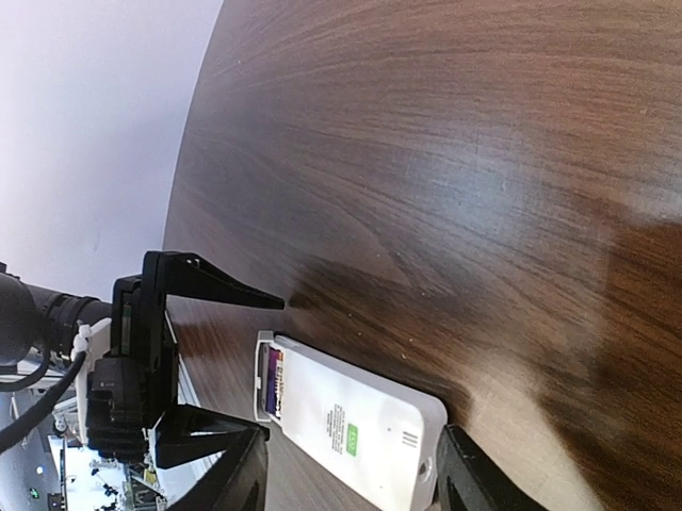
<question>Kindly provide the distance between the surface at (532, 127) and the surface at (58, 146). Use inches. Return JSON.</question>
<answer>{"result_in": 29.6}</answer>
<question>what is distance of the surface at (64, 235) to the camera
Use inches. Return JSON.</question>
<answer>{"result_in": 22.5}</answer>
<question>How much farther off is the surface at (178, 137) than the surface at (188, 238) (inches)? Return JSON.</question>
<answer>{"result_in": 6.8}</answer>
